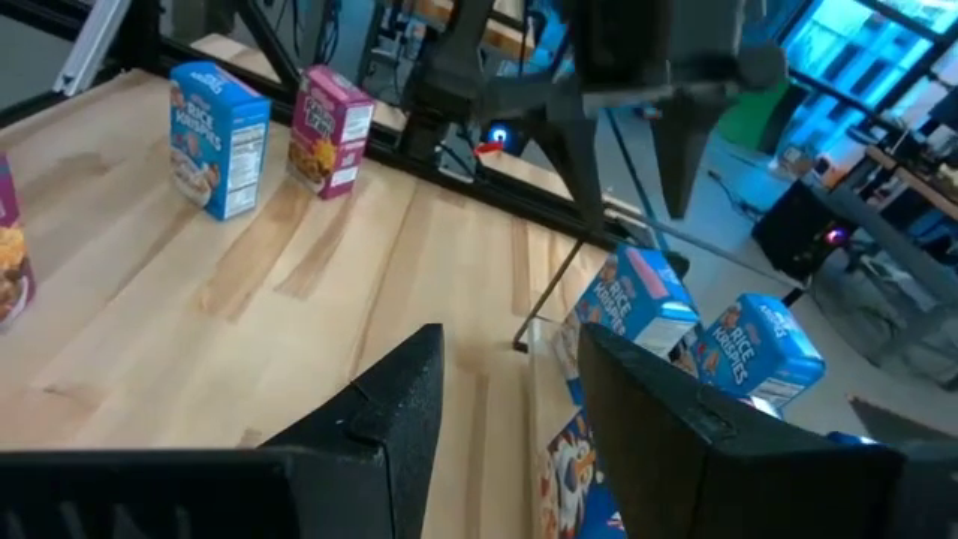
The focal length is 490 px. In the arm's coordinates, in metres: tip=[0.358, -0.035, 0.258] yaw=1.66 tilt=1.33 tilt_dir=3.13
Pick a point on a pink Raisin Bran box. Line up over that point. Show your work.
Pink Raisin Bran box: pixel (334, 105)
Where the gripper would land: below the picture
Error right in the picture ≈ -0.114 m
Error up in the picture ≈ 0.413 m
Picture right, in the arm's axes = (cos(yaw), sin(yaw)) = (cos(1.66), sin(1.66)) = (-0.089, 0.996)
Picture up, in the arm's axes = (-sin(yaw), cos(yaw)) = (-0.996, -0.089)
Move = error right · picture right + error up · picture up = -0.114 · (-0.089, 0.996) + 0.413 · (-0.996, -0.089) = (-0.401, -0.150) m
Target = tip + move = (0.358, -0.035) + (-0.401, -0.150) = (-0.043, -0.185) m
Length of the move = √((-0.401)² + (-0.150)²) = 0.428 m
Lined up before moving (within 0.02 m)? 0.428 ≥ 0.02, so no
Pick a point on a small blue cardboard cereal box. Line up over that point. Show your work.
Small blue cardboard cereal box: pixel (756, 358)
Where the gripper would land: below the picture
Error right in the picture ≈ 0.264 m
Error up in the picture ≈ 0.185 m
Picture right, in the arm's axes = (cos(yaw), sin(yaw)) = (cos(1.66), sin(1.66)) = (-0.089, 0.996)
Picture up, in the arm's axes = (-sin(yaw), cos(yaw)) = (-0.996, -0.089)
Move = error right · picture right + error up · picture up = 0.264 · (-0.089, 0.996) + 0.185 · (-0.996, -0.089) = (-0.208, 0.246) m
Target = tip + move = (0.358, -0.035) + (-0.208, 0.246) = (0.150, 0.211) m
Length of the move = √((-0.208)² + 0.246²) = 0.322 m
Lined up before moving (within 0.02 m)? 0.322 ≥ 0.02, so no
